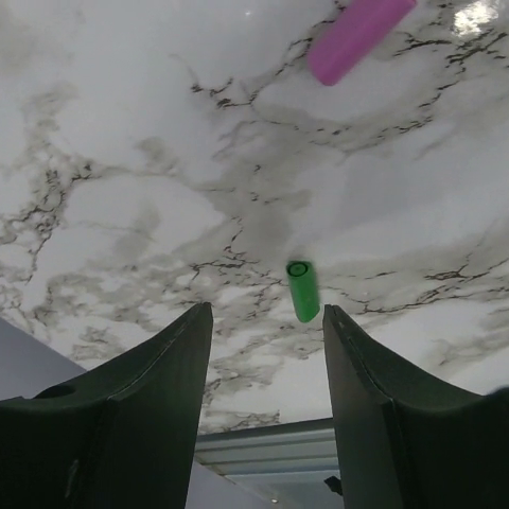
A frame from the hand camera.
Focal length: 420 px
Is it correct to say that the green cap at (304, 288) sits farther from the camera than the pink-purple cap at (365, 21)?
=> yes
In a selfie-style mirrored version of this photo, is the pink-purple cap at (365, 21) on the left side?
=> yes
